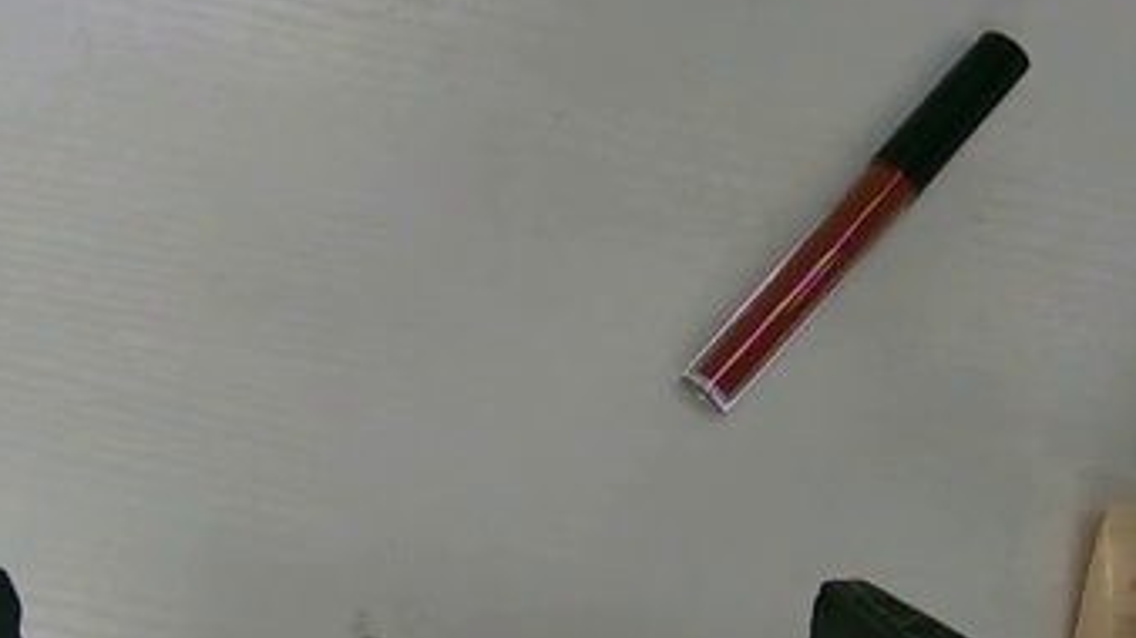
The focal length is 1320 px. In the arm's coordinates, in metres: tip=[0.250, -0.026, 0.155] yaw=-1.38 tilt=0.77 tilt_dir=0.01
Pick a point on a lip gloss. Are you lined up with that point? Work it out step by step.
Lip gloss: at (986, 75)
Where the gripper would land if it went straight down: (317, 447)
Gap right in the image ≈ 0.146 m
Gap up in the image ≈ 0.082 m
Image right, in the arm's axes = (cos(yaw), sin(yaw)) = (cos(-1.38), sin(-1.38)) = (0.190, -0.982)
Image up, in the arm's axes = (-sin(yaw), cos(yaw)) = (0.982, 0.190)
Move = gap right × image right + gap up × image up = 0.146 × (0.190, -0.982) + 0.082 × (0.982, 0.190) = (0.108, -0.128) m
New position = tip + move = (0.250, -0.026) + (0.108, -0.128) = (0.358, -0.154) m
Length of the move = √(0.108² + (-0.128)²) = 0.167 m
Lined up (within 0.02 m)? 0.167 ≥ 0.02, so no
